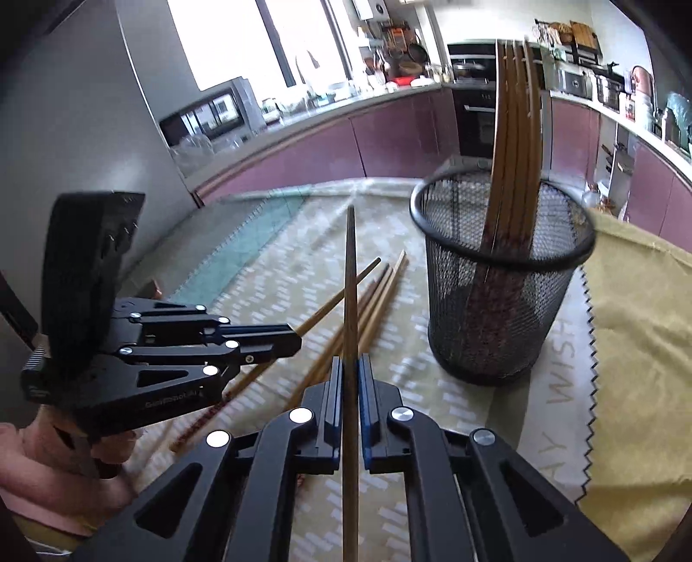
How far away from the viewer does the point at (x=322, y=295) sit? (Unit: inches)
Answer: 9.0 in
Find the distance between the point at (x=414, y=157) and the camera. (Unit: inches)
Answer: 58.5 in
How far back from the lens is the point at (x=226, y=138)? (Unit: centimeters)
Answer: 70.5 cm
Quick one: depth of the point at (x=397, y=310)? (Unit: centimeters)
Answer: 19.6 cm
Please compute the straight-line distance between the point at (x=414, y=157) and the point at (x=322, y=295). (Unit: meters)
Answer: 1.608 m
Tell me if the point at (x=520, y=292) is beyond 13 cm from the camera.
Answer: Nope
